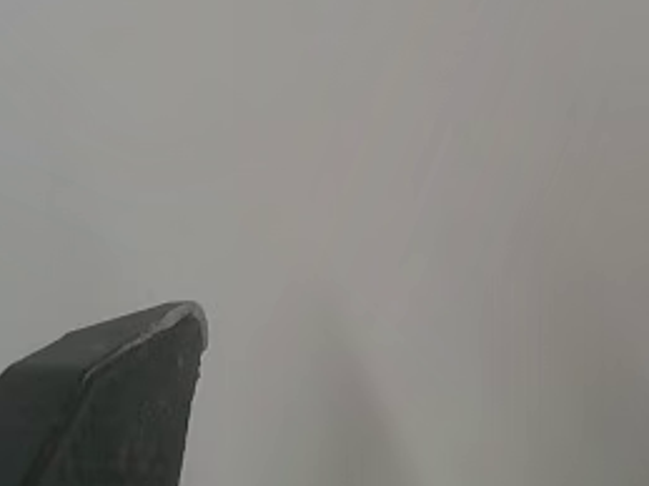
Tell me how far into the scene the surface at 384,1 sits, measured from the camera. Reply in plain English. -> The surface at 384,1 sits about 0.161 m away.
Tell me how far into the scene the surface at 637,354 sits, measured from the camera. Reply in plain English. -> The surface at 637,354 sits about 0.134 m away.
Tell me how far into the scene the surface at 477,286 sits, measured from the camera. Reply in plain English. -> The surface at 477,286 sits about 0.142 m away.
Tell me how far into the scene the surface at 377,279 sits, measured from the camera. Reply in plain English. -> The surface at 377,279 sits about 0.145 m away.
